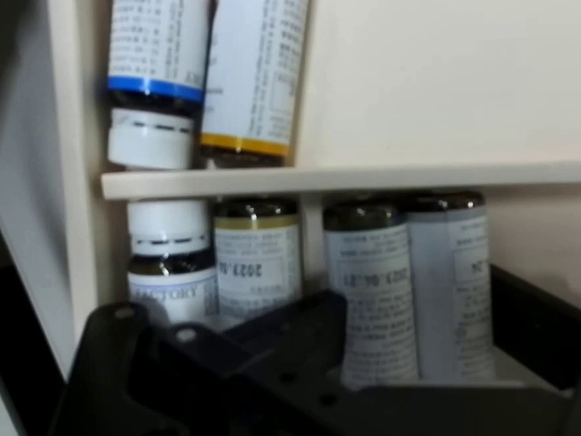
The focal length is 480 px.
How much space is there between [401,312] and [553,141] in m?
0.070

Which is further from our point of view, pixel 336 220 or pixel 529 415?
pixel 336 220

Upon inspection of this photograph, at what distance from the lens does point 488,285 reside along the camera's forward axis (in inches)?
5.39

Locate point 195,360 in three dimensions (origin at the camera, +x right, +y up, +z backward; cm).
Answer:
(-1.9, -2.9, -9.9)

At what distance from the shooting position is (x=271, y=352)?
10.1 centimetres

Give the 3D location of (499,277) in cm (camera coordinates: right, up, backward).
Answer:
(6.1, -1.7, -13.9)

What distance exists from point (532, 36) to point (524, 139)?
30 millimetres

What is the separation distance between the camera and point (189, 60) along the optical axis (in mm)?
115

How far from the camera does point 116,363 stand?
0.098 metres

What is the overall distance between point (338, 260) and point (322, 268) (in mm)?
13

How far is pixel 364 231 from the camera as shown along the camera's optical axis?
0.128m

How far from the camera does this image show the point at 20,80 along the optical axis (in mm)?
138

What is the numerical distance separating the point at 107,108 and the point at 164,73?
0.019 meters

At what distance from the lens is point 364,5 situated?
0.137 meters

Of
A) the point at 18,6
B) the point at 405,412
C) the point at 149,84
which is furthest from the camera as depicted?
the point at 18,6

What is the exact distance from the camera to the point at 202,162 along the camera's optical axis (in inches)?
5.10

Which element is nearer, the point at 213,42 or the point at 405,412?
the point at 405,412
